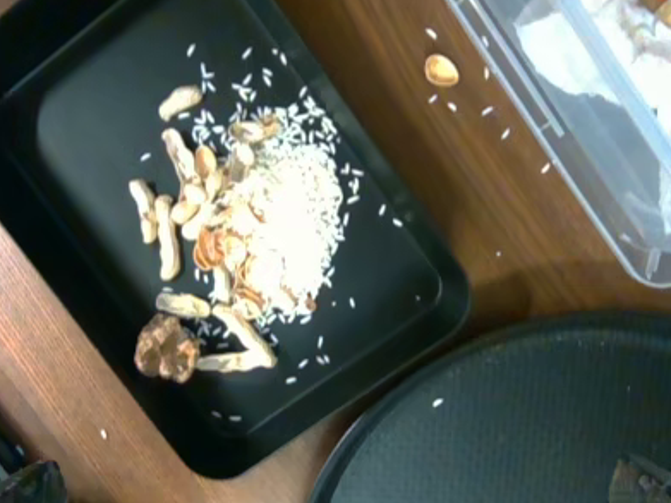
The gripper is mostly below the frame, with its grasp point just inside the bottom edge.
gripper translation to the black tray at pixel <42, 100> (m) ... left 0.178 / up 0.030 / forward 0.272
